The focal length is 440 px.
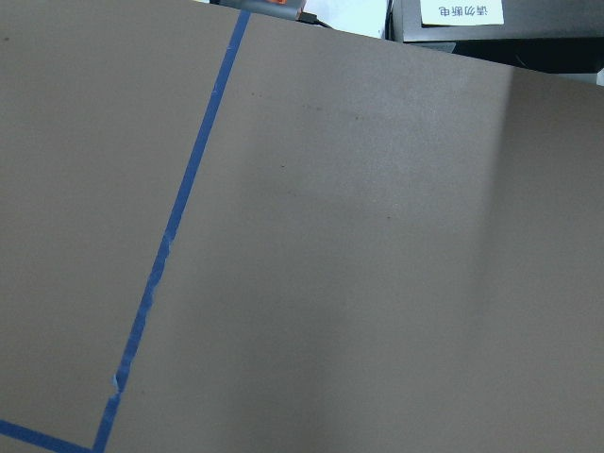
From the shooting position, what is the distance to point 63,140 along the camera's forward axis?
39.3 cm

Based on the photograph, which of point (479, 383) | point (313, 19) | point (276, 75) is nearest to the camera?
point (479, 383)

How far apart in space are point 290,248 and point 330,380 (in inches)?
4.33

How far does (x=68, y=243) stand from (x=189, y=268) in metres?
0.11

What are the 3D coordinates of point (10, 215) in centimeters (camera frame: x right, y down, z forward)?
(-25.6, -0.8, 38.2)

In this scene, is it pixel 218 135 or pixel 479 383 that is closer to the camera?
pixel 479 383

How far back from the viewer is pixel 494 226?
0.36 metres

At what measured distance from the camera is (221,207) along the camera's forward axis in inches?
14.72

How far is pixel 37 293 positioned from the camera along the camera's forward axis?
14.47 inches

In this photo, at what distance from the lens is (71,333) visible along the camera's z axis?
1.181ft

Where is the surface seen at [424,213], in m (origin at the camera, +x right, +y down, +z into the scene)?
(0.101, -0.009, 0.365)

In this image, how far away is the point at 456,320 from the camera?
0.35 m

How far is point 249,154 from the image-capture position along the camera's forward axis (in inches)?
15.03

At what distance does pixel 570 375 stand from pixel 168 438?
1.038ft

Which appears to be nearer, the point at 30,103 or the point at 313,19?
the point at 30,103

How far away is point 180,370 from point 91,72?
282 mm

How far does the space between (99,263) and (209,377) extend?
134 millimetres

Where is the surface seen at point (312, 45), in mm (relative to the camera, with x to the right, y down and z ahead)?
(9, -164, 398)

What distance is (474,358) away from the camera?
1.123 feet

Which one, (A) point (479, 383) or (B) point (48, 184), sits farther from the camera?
(B) point (48, 184)

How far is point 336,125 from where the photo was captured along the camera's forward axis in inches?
15.08

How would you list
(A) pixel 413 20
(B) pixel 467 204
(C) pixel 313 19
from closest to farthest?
(B) pixel 467 204, (A) pixel 413 20, (C) pixel 313 19

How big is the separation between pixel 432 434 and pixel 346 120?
26.4 centimetres
